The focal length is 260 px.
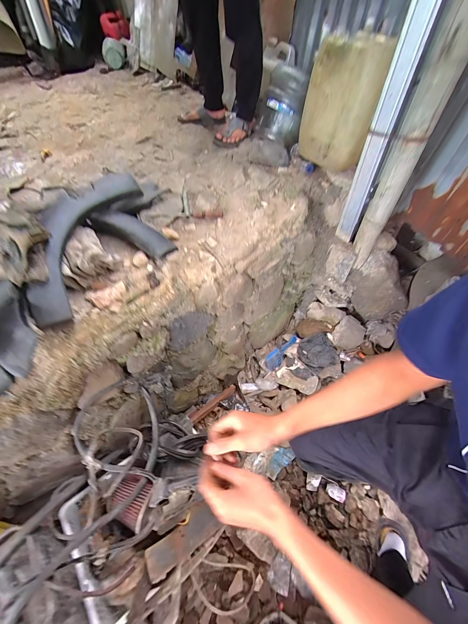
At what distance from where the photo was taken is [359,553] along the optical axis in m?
0.93

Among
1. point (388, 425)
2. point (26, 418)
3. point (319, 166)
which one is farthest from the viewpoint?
point (319, 166)

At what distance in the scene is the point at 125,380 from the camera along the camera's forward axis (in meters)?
0.85

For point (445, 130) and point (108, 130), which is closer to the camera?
point (445, 130)

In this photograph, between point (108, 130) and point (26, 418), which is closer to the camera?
point (26, 418)

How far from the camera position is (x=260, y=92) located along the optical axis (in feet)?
3.94

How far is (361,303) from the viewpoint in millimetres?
1325

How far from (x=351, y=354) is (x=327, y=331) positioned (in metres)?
0.17

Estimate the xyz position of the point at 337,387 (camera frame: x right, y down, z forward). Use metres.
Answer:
(0.168, 0.123, 0.419)

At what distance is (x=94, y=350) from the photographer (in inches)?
29.91

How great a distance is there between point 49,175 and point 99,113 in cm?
74.1

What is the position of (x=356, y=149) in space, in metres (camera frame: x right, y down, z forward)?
(0.485, -0.642, 1.017)

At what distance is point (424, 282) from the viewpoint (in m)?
1.16

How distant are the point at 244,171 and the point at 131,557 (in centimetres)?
144.0

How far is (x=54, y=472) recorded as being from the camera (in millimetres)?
869

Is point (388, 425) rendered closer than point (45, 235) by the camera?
Yes

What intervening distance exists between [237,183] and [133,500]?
3.930ft

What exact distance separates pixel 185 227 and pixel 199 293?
0.950ft

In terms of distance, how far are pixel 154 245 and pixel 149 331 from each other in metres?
0.30

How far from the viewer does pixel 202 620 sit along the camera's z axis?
2.883 ft

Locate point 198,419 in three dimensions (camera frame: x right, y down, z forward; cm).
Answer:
(-16.8, 50.9, 122.1)

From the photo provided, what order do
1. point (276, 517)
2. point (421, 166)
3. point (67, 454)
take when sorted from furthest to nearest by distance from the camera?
point (421, 166) → point (67, 454) → point (276, 517)

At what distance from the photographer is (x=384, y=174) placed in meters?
0.90
